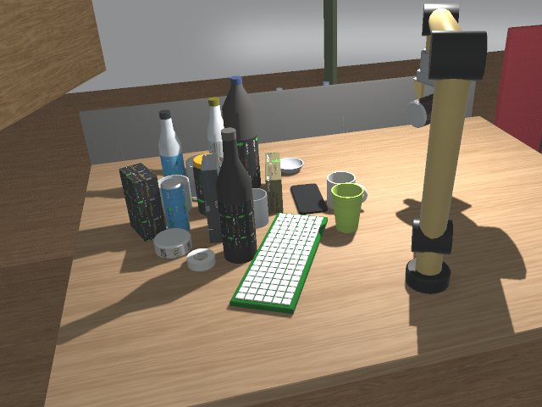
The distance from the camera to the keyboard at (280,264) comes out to 3.9 feet.
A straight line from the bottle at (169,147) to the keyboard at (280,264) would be 1.6 feet long.
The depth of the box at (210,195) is 4.0 feet.
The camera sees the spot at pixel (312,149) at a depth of 5.7 feet.
